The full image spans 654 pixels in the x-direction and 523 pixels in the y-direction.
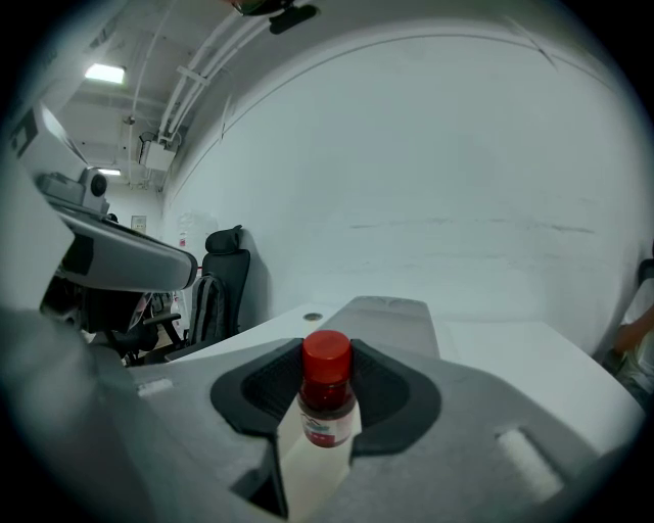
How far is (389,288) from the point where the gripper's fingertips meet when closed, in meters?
0.456

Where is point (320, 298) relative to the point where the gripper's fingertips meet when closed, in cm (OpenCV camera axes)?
(-2.7, 11.1, 53.3)

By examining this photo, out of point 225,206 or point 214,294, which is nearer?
point 214,294

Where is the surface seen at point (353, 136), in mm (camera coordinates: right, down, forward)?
(99, -500, 521)

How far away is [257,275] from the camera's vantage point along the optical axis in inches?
32.55

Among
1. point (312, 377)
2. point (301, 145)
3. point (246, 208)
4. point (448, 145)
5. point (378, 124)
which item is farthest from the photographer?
point (246, 208)

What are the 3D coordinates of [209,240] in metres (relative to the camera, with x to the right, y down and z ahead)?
(-0.766, -0.126, 0.852)

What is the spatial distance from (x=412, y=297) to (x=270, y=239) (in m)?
0.683

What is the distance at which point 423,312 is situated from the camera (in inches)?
12.21

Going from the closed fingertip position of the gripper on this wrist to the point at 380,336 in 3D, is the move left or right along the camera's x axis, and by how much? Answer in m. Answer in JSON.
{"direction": "right", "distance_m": 0.096}

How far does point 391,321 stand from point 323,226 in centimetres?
44.0

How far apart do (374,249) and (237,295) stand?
0.705 metres

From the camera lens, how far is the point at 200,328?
0.625 metres

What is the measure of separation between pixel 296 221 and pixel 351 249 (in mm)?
282

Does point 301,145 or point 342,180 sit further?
point 301,145

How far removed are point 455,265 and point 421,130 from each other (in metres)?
0.482

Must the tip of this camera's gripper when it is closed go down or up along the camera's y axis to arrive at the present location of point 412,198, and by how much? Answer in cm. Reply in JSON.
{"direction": "up", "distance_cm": 25.4}

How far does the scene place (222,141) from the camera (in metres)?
1.039

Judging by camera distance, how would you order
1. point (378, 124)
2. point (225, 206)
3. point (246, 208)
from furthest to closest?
point (225, 206), point (246, 208), point (378, 124)

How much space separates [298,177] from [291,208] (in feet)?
0.494

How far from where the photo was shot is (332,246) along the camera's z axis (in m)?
0.597

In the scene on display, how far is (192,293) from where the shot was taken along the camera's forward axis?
704 mm

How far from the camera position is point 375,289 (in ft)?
1.736

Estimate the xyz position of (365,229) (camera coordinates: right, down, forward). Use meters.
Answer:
(0.131, -0.109, 0.533)

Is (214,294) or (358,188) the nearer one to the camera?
(358,188)

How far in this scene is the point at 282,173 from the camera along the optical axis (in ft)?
2.282

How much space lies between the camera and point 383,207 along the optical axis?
0.497m
